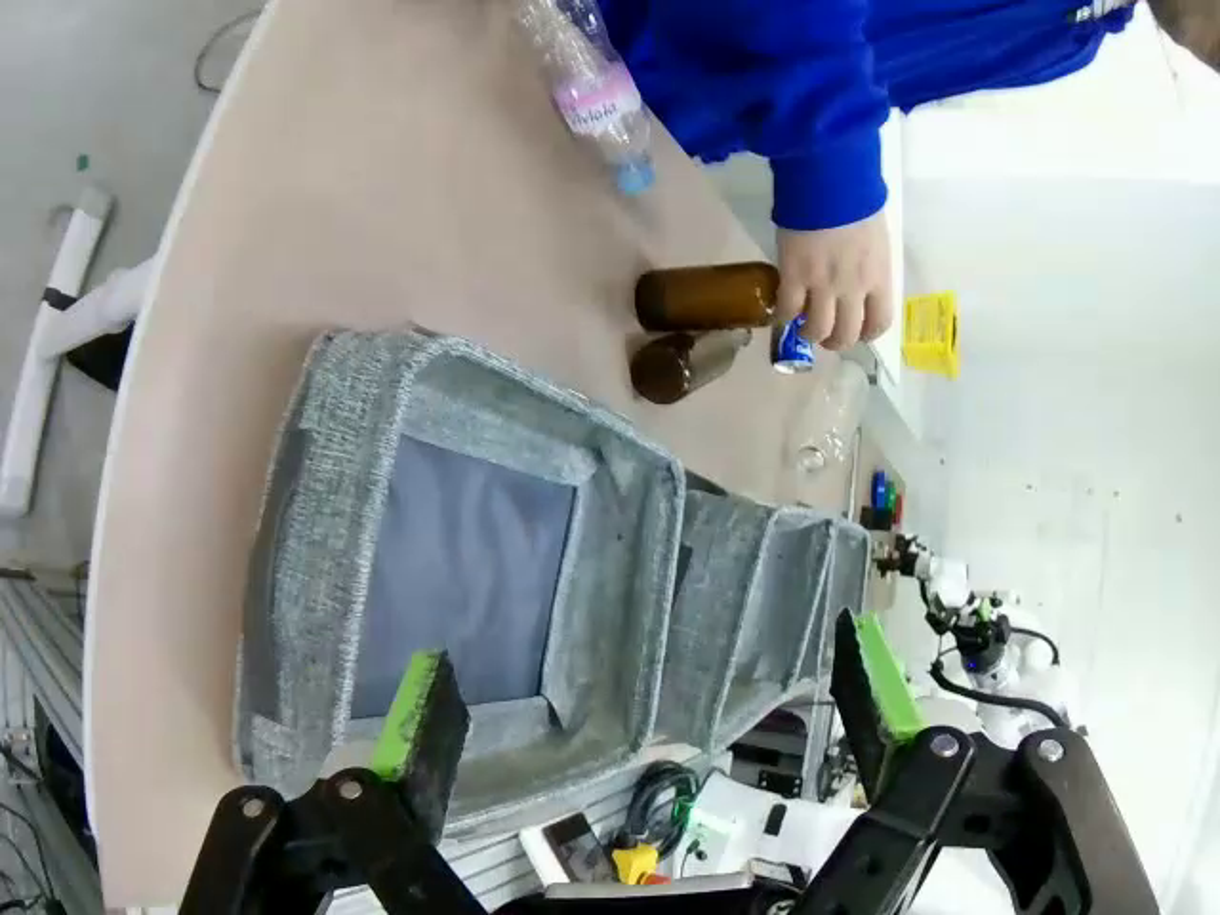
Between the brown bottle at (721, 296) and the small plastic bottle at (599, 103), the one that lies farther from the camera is the brown bottle.
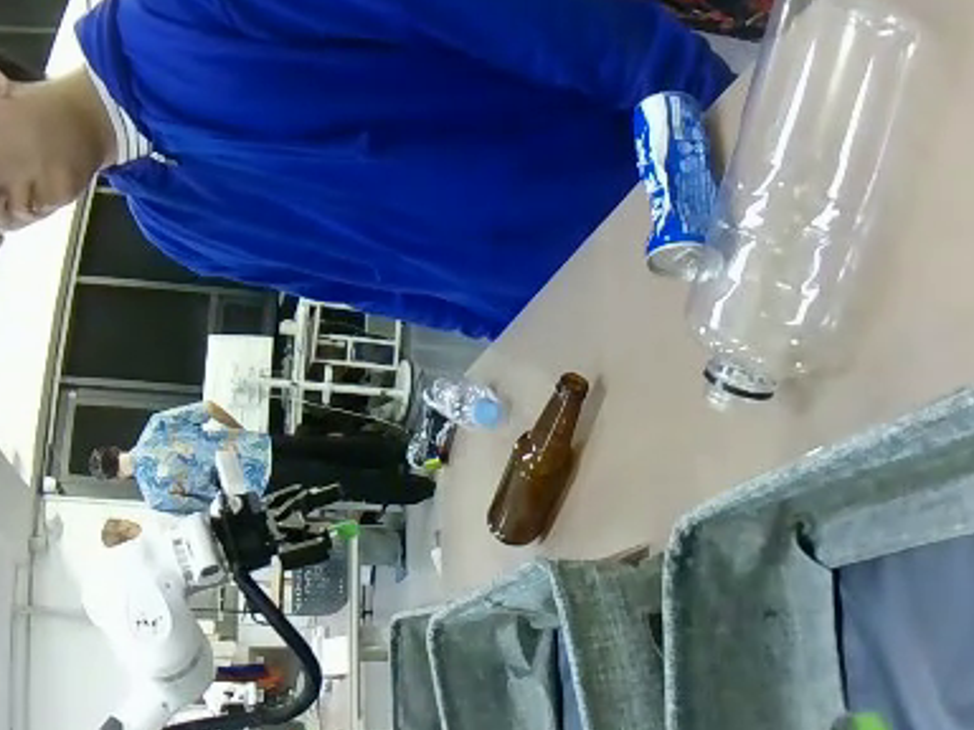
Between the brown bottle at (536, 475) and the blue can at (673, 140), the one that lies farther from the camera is the brown bottle.
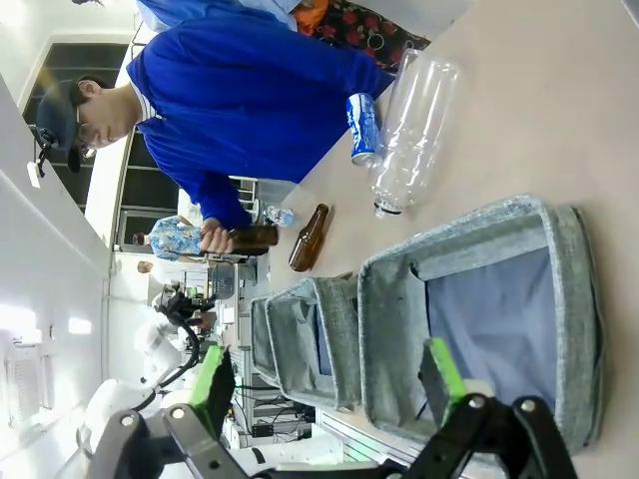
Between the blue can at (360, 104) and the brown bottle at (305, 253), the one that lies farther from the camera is the brown bottle.
